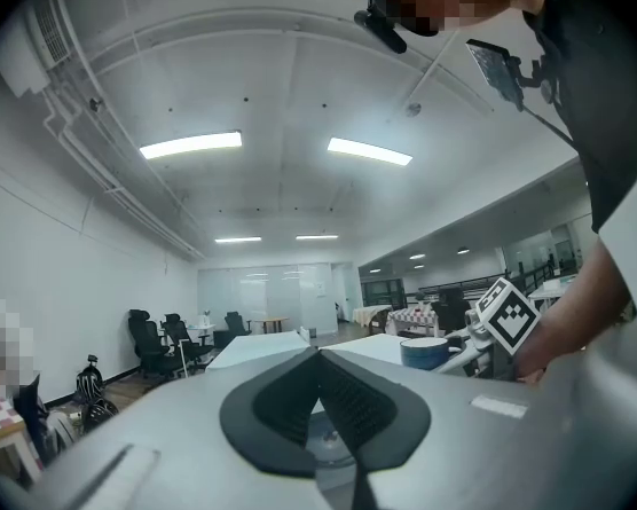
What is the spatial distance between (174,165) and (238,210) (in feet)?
7.042

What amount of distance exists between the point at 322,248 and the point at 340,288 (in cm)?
164.7

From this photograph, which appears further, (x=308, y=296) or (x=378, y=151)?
(x=308, y=296)

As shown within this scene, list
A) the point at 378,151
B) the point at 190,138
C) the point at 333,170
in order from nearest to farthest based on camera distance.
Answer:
1. the point at 190,138
2. the point at 378,151
3. the point at 333,170

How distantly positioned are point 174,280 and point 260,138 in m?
4.126

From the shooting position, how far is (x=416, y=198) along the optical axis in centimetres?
360.4

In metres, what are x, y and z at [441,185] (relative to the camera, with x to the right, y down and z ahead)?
(2.449, -1.428, 2.937)

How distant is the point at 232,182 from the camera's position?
139.11 inches

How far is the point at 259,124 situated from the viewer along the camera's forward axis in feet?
7.606

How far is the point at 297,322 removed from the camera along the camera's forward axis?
5349 millimetres

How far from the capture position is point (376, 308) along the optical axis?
13.899 ft

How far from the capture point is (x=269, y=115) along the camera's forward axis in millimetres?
2195

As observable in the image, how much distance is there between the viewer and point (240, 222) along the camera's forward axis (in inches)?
209.88

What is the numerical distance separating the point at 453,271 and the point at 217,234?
10053mm

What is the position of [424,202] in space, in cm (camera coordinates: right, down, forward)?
(232.5, -118.6, 341.9)

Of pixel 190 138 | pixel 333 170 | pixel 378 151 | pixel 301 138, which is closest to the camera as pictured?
pixel 190 138

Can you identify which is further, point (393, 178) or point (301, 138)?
point (393, 178)

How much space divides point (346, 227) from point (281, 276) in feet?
9.731

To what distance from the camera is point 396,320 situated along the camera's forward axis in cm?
292.3

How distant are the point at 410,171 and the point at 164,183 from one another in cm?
489.7

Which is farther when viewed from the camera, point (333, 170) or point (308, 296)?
point (308, 296)

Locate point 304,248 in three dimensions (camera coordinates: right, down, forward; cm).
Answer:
(-50.4, -24.7, 606.8)

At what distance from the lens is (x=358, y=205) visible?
5223mm
